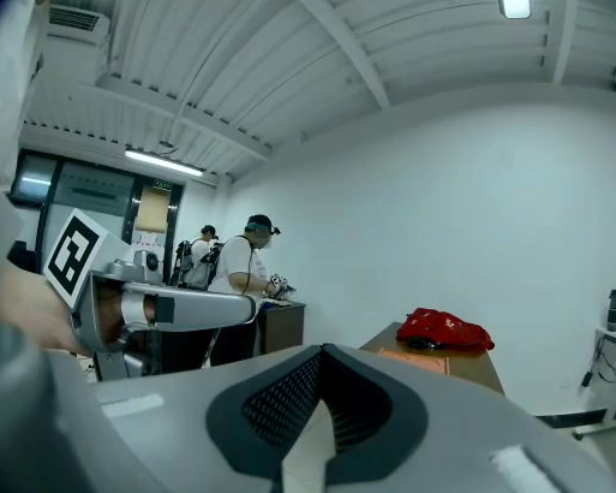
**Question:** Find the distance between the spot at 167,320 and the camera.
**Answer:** 4.8 in.

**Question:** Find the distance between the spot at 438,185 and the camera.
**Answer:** 43.1 in.

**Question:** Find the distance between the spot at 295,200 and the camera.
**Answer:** 83.6 in.

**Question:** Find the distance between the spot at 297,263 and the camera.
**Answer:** 77.0 in.

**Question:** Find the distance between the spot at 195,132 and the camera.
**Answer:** 91.7 in.

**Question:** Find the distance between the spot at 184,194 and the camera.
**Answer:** 133.0 in.

